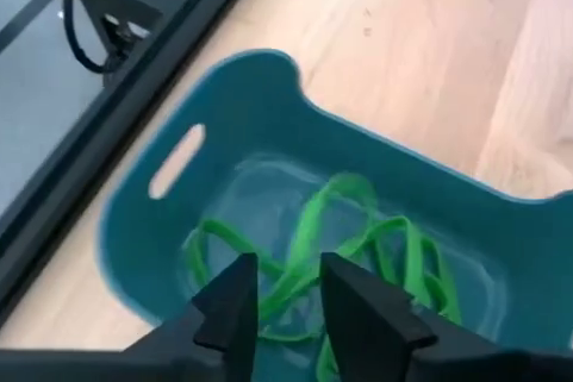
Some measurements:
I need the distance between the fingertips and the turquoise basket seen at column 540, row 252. ~10.0 centimeters
